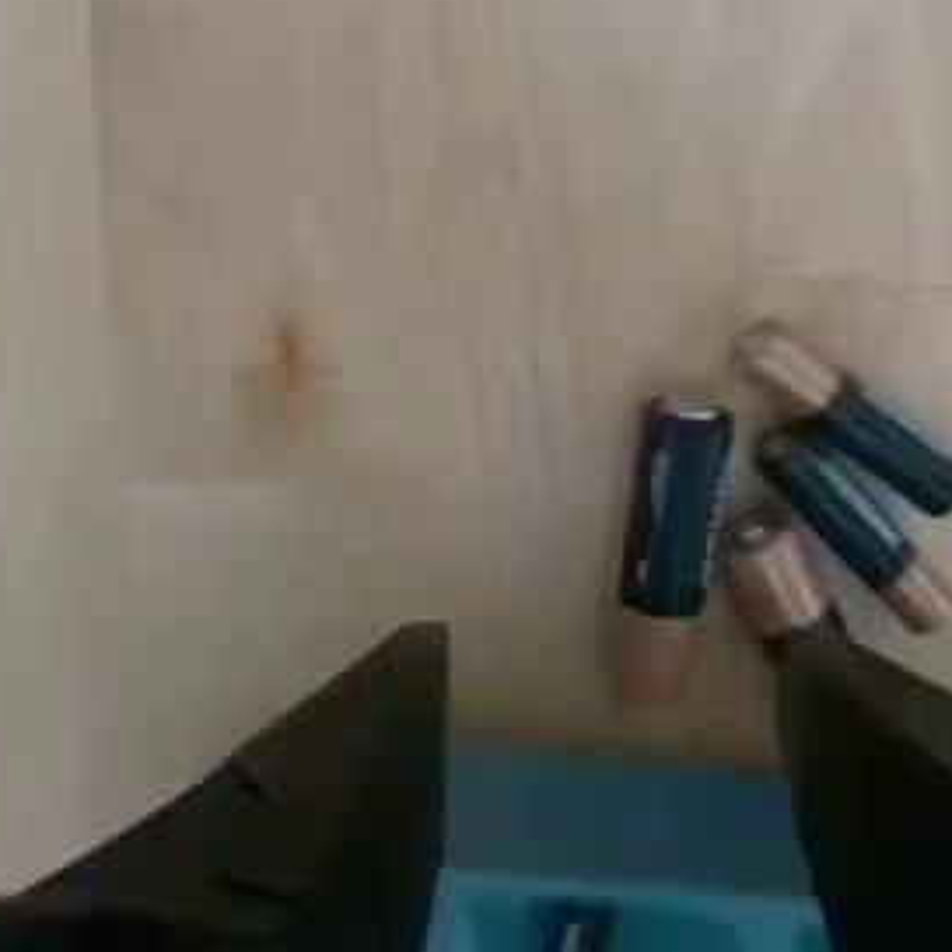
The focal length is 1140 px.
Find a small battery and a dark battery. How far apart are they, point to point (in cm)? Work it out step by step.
Small battery: pixel (687, 439), depth ≈ 17.2 cm
Dark battery: pixel (817, 481), depth ≈ 17.7 cm
Difference across the image ≈ 2.2 cm
Depth difference = 17.7 − 17.2 = 0.5 cm
Straight-line distance = √(difference across the image² + depth difference²) = √(2.2² + 0.5²) = 2.3 cm
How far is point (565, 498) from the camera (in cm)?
18.4
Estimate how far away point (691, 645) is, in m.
0.194
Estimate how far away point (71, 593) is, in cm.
18.4
